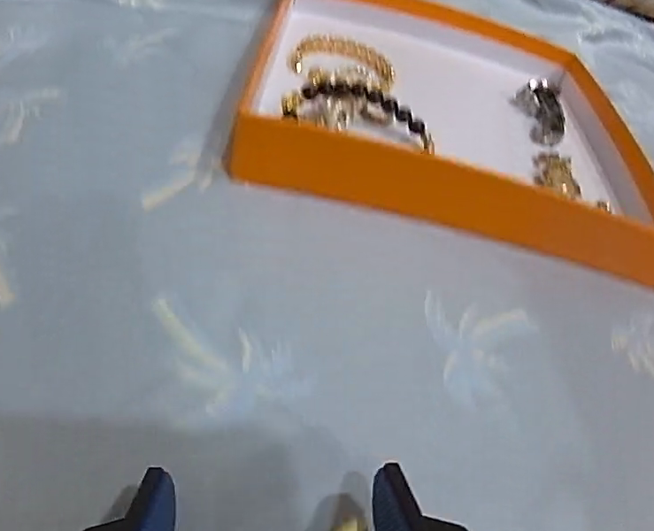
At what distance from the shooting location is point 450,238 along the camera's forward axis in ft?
0.705

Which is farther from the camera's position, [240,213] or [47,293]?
[240,213]

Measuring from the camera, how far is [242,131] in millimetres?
194

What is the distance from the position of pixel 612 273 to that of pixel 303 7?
0.847 ft

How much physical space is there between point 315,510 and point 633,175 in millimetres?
250

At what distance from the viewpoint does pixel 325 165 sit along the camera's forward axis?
0.202m

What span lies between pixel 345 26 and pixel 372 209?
18.9 cm

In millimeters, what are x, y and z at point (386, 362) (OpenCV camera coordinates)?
(18, 29, 164)

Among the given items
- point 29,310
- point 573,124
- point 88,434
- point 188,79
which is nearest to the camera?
point 88,434

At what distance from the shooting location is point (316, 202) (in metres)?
0.211

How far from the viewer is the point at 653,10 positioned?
1.550 feet

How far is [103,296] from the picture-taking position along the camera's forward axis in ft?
0.514

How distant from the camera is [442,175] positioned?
0.201 m

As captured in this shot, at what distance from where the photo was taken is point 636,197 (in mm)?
259

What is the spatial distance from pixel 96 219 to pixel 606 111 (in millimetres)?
297

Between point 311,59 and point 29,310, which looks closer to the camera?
point 29,310

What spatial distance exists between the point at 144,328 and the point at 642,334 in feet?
0.651

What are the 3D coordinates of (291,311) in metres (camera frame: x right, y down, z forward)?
(-0.011, 0.014, 0.170)

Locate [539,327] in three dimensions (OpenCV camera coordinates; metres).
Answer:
(0.080, 0.021, 0.192)

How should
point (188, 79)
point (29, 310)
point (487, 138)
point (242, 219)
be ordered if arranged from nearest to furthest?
point (29, 310) < point (242, 219) < point (188, 79) < point (487, 138)

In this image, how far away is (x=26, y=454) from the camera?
0.380ft

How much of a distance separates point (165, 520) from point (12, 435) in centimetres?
5.1

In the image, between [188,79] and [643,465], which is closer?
[643,465]
